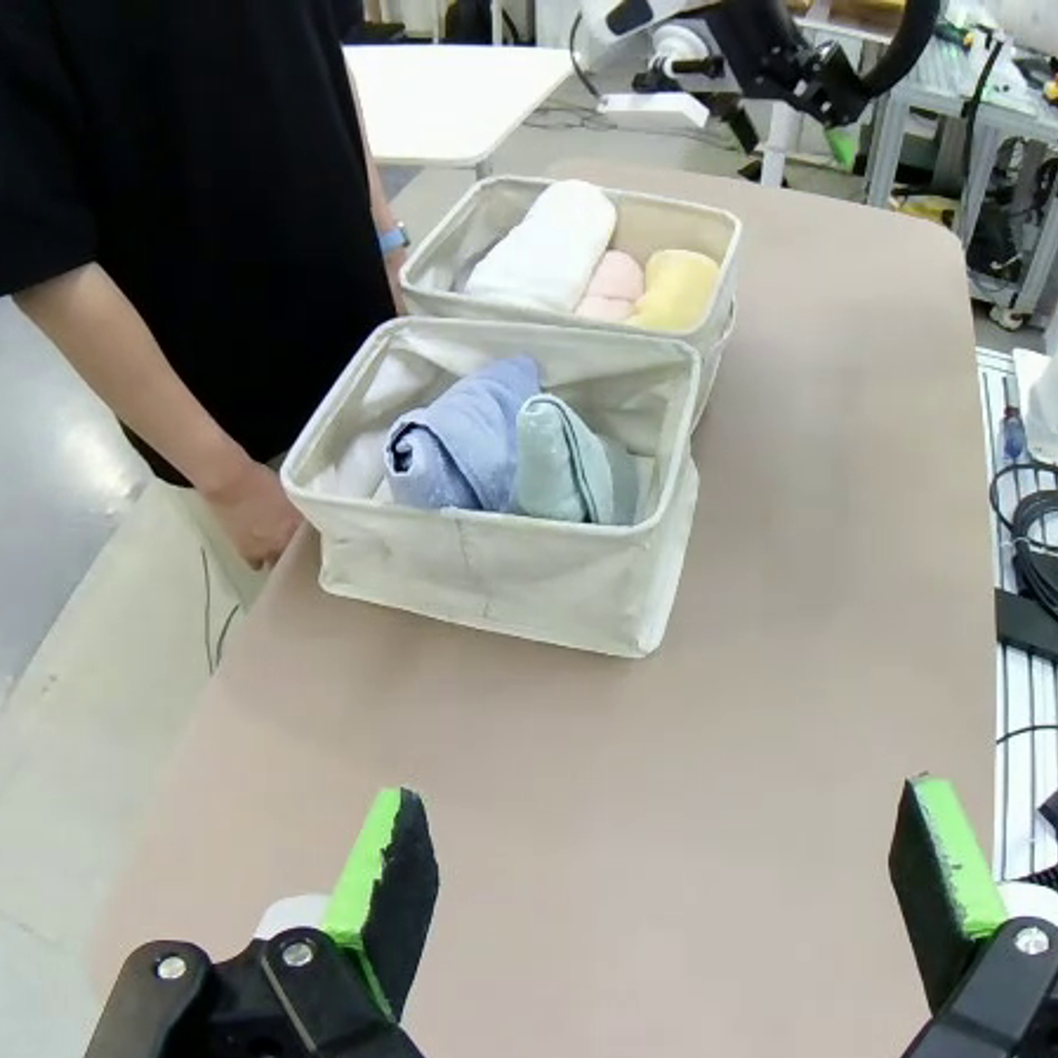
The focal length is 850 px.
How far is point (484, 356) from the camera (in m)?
0.699
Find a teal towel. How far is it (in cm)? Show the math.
Location: (576, 477)
Edges: (575, 520), (579, 417)
Size in pixels = √((579 − 575)² + (520 − 417)²) = 103 px
Actual size ≈ 6.9 cm
Depth = focal length × actual size ÷ size in pixels = 850 × 6.9 ÷ 103 = 56.9 cm
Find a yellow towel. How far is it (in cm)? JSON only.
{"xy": [679, 276], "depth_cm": 79.3}
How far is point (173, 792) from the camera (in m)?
0.540
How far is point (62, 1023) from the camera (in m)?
1.100
